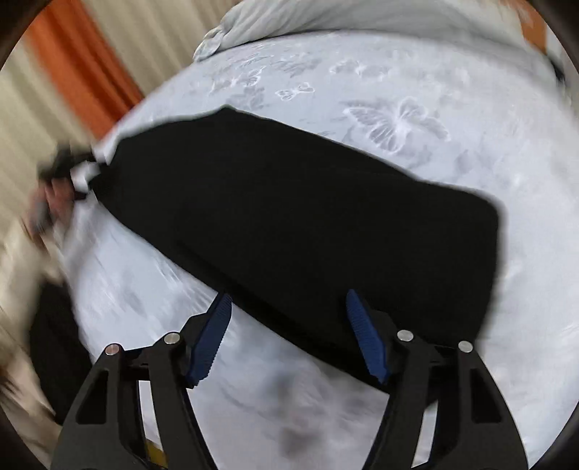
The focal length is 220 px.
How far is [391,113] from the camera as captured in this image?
25.5 cm

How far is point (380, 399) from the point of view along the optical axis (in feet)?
0.386

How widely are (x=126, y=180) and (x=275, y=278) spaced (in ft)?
1.110

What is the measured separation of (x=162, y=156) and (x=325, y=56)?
44.8cm

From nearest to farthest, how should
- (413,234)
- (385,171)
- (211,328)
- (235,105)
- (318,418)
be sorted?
1. (211,328)
2. (318,418)
3. (413,234)
4. (385,171)
5. (235,105)

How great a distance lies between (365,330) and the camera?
8.9 cm

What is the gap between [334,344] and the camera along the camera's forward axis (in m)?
0.132

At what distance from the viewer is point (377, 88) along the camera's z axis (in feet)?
0.968

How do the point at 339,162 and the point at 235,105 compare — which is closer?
the point at 339,162

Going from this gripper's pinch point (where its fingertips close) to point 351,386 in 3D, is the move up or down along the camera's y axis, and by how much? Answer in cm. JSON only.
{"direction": "down", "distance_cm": 7.2}

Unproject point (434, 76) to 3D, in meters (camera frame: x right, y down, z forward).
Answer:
(0.310, -0.337, 0.305)

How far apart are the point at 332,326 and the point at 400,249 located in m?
0.076

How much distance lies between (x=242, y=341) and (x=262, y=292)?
4.6 cm

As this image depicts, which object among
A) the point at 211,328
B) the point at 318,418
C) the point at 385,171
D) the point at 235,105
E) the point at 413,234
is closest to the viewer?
the point at 211,328

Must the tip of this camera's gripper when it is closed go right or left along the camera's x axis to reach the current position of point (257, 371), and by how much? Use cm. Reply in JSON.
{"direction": "left", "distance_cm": 2.4}

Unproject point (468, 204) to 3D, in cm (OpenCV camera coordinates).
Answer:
(17.5, -3.0, 16.2)

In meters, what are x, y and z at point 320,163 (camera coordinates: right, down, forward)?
(0.034, -0.074, 0.223)

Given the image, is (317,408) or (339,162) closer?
(317,408)

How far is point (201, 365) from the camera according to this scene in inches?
2.72

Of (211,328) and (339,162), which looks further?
(339,162)

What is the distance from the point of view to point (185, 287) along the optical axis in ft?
0.644

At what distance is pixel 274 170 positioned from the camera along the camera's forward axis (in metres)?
0.227

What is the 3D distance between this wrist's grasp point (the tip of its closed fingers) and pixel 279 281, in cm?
3.3

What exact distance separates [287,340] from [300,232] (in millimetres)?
86

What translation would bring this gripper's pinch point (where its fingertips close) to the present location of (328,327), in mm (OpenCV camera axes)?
(25, 25, 8)

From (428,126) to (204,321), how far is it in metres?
0.323

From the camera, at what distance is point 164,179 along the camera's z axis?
27.2cm
